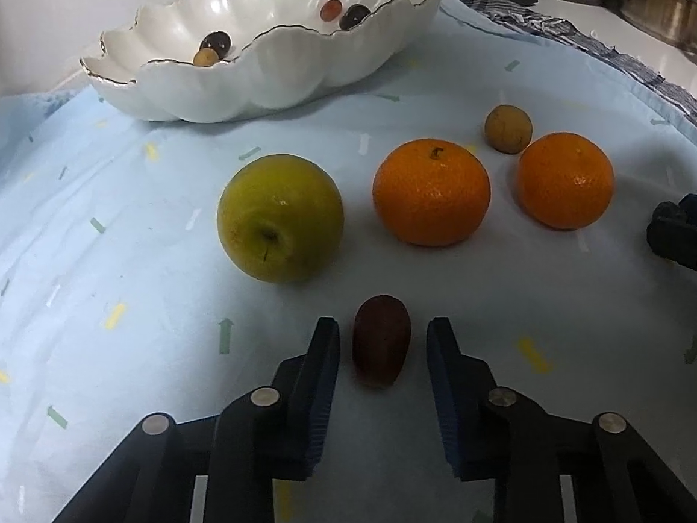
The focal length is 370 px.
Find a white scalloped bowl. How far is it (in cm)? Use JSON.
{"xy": [290, 78], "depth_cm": 17.2}
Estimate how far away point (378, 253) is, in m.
0.147
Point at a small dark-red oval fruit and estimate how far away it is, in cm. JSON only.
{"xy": [380, 347], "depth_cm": 11.2}
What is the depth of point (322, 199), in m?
0.126
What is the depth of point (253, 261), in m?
0.122
